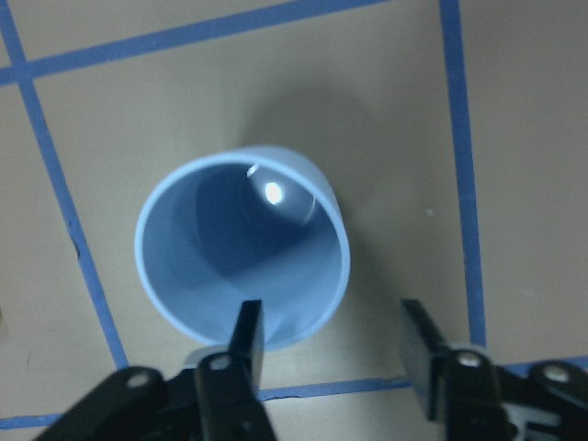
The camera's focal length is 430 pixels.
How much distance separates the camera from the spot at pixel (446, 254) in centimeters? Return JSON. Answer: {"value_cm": 25.1}
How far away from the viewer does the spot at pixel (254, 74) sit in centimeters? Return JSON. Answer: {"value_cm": 22.9}
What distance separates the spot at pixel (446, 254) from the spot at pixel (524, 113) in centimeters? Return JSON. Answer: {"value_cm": 8.7}
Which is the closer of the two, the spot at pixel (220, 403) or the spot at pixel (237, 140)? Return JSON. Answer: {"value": "spot at pixel (220, 403)"}
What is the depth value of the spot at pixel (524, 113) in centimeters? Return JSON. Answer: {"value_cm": 22.5}
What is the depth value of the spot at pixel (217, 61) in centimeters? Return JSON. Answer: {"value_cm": 22.9}
